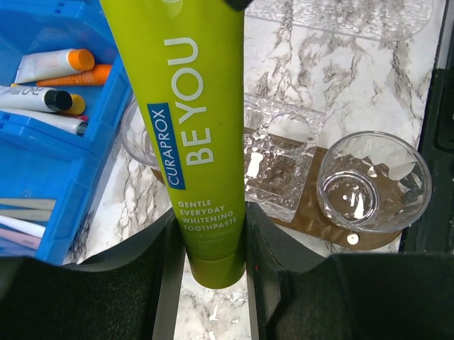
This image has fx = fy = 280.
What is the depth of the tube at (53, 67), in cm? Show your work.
Actual span: about 3.4 cm
Endpoints: (51, 52), (55, 77)
Span in the image = sqrt((55 - 51)^2 + (77 - 52)^2) = 25 px
Distance = focal length * actual span / span in the image = 280 * 3.4 / 25 = 38.1 cm
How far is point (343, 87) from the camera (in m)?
0.366
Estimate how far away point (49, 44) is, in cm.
40.0
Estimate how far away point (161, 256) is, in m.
0.090
